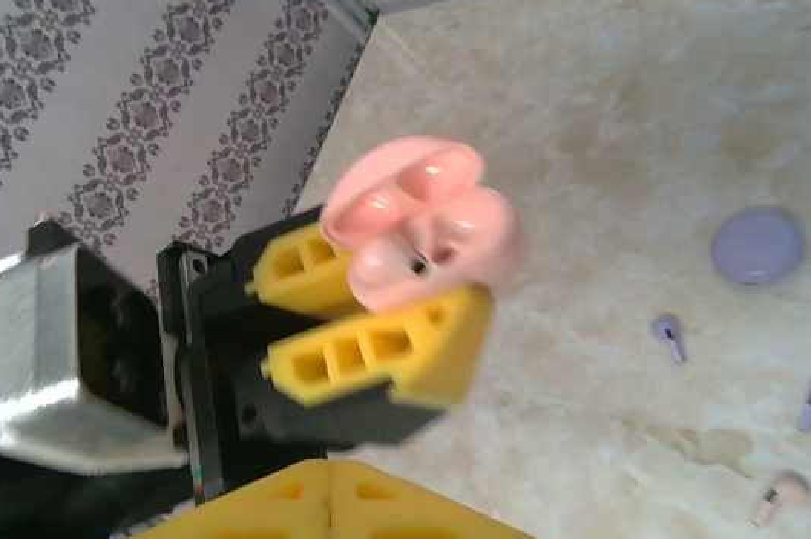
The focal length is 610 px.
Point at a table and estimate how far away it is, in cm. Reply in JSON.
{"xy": [572, 103], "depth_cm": 55.0}
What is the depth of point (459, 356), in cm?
17.1
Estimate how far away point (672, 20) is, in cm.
51.2
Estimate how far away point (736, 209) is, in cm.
41.8
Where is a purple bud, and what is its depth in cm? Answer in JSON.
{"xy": [666, 336], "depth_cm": 40.6}
